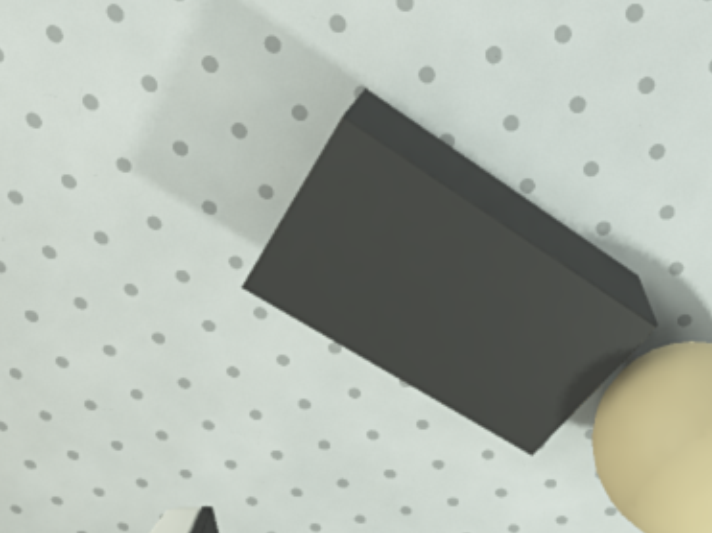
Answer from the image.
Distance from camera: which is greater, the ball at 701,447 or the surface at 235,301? The surface at 235,301
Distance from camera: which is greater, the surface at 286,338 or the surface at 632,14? The surface at 286,338
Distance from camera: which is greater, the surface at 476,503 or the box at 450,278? The surface at 476,503
